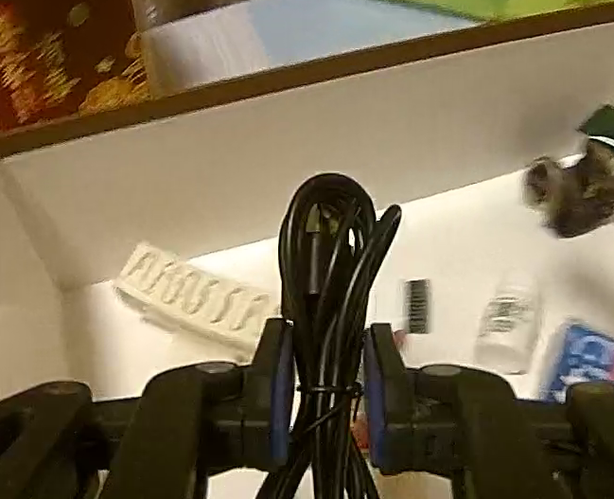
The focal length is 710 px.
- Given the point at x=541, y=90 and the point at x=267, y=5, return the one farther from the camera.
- The point at x=267, y=5.
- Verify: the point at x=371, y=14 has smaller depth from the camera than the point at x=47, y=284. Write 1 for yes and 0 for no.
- 0
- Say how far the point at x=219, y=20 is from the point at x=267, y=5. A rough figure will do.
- 4 cm.
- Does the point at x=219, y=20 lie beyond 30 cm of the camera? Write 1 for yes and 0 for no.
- 1
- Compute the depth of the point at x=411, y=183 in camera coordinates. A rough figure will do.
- 38 cm.
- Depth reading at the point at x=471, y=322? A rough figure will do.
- 35 cm.
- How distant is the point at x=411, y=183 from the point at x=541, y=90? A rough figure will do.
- 9 cm.
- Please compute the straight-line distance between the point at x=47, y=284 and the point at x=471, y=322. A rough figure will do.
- 22 cm.
